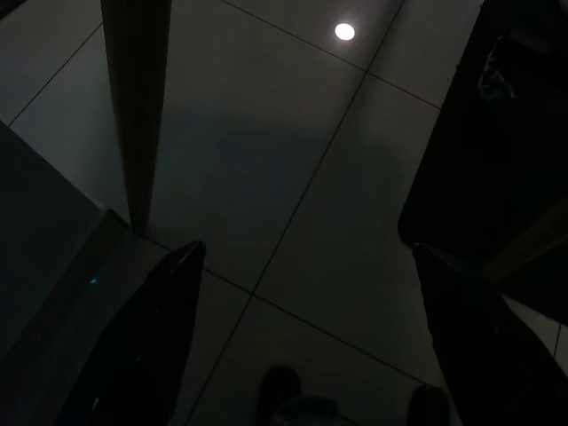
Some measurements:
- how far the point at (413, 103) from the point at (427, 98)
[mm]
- around 40 millimeters
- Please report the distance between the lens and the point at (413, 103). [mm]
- around 843 millimeters
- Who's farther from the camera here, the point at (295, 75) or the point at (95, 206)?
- the point at (295, 75)
